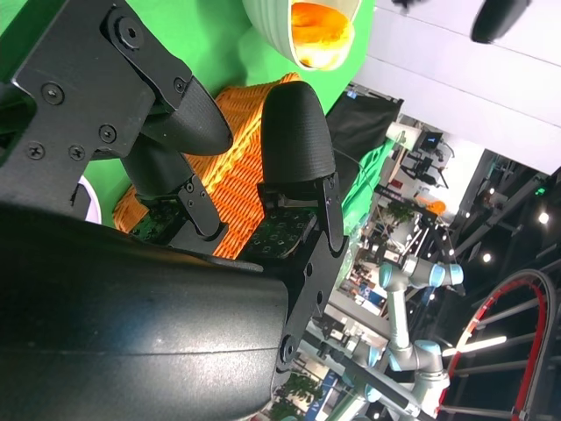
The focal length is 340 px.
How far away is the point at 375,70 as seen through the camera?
7.392ft

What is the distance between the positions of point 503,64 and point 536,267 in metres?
3.519

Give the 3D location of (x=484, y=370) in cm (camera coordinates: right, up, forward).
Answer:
(249.0, -201.0, 420.5)

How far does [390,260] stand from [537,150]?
1.602 metres

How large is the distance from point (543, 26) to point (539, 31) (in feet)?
0.070

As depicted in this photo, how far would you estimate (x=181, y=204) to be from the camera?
0.122m

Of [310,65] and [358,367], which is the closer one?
[310,65]

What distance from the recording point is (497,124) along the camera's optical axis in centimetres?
208.6

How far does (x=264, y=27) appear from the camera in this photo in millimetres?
328

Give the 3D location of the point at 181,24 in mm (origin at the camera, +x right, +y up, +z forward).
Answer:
(-101, 180, 330)

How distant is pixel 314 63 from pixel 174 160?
299 millimetres

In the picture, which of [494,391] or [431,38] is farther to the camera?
[494,391]

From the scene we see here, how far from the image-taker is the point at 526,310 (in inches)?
166.42

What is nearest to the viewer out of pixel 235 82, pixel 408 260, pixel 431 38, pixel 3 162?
pixel 3 162

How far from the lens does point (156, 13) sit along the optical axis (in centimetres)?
29.9

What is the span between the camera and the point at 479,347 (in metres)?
4.468

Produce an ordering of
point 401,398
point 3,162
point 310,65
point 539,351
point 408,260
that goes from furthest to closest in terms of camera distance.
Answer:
1. point 539,351
2. point 408,260
3. point 401,398
4. point 310,65
5. point 3,162

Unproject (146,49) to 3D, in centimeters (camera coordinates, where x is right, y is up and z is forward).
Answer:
(-3.0, 3.5, 7.3)

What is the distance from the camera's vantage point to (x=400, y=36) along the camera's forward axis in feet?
6.462

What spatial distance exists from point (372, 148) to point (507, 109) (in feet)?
4.608

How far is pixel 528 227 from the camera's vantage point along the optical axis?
4584 millimetres

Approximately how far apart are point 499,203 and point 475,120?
329.4 centimetres

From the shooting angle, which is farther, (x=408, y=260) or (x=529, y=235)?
(x=529, y=235)
